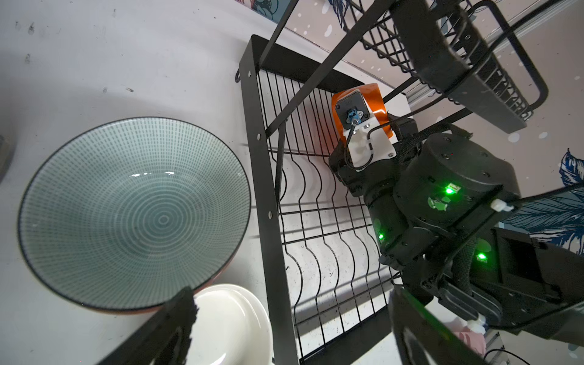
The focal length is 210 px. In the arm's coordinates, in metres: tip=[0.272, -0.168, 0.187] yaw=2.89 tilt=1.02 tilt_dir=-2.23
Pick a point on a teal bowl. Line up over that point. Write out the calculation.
Teal bowl: at (135, 211)
Spot straight below the gripper: (211, 288)
Offset right in the image ≈ -0.073 m
Offset up in the image ≈ 0.049 m
Image right, in the arm's axes = (cos(yaw), sin(yaw)) = (cos(2.89), sin(2.89)) = (-0.969, 0.249)
Image up, in the arm's axes = (-sin(yaw), cos(yaw)) = (-0.249, -0.969)
Move = offset right × image right + offset up × image up = -0.073 × (-0.969, 0.249) + 0.049 × (-0.249, -0.969) = (0.059, -0.066) m
Target = tip + move = (0.272, -0.168) + (0.059, -0.066) = (0.331, -0.234) m
Length of the move = √(0.059² + (-0.066)²) = 0.089 m
Lined up already (within 0.02 m)? 0.089 ≥ 0.02, so no
